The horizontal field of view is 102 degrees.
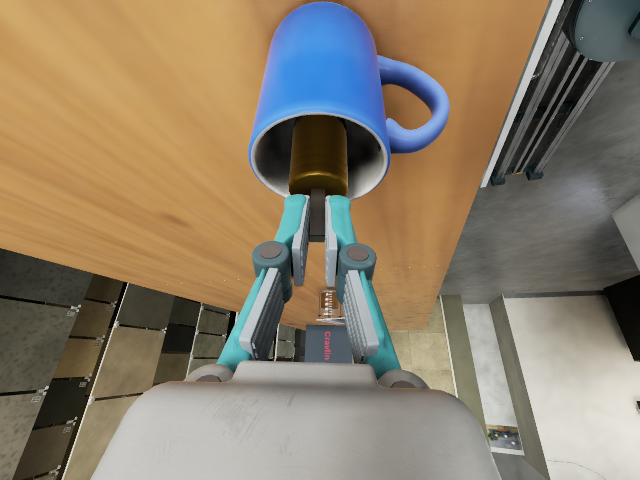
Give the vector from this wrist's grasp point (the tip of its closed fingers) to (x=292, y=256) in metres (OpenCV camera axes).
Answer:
(-0.010, 0.013, -0.027)

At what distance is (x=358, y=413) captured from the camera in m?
0.05

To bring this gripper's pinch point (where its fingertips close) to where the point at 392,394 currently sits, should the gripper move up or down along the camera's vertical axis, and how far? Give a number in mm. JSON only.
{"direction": "down", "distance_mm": 37}

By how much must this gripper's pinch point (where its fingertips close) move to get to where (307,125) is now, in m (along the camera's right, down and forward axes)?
(-0.006, -0.061, 0.015)

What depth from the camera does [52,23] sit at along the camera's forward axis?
0.17 m

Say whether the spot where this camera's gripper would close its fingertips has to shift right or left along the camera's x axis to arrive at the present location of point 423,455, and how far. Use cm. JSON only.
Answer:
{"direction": "right", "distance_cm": 1.9}

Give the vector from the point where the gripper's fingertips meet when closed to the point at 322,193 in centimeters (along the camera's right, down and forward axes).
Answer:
(0.3, -2.0, 0.9)

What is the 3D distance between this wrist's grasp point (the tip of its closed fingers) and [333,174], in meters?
0.03

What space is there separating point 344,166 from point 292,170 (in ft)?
0.10

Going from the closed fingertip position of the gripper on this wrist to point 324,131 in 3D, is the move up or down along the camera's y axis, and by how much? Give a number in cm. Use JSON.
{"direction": "up", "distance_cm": 5.6}

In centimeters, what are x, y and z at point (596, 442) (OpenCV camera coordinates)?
(379.8, 278.1, 357.4)

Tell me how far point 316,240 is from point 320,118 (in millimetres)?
72

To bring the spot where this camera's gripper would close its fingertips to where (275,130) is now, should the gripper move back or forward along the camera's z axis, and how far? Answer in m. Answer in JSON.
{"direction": "forward", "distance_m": 0.045}

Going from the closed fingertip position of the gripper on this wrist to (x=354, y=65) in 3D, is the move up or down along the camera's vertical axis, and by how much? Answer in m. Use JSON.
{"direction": "up", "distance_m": 0.083}

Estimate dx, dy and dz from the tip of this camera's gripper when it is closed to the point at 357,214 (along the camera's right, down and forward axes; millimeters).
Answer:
(57, -32, 250)

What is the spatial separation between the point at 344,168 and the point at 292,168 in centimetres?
2.9

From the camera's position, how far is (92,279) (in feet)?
7.90

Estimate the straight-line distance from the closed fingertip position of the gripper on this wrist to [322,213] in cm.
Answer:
1.0

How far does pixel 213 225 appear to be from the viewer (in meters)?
0.43

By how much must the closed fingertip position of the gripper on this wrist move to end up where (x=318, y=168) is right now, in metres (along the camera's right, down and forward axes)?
(0.001, -0.032, 0.000)
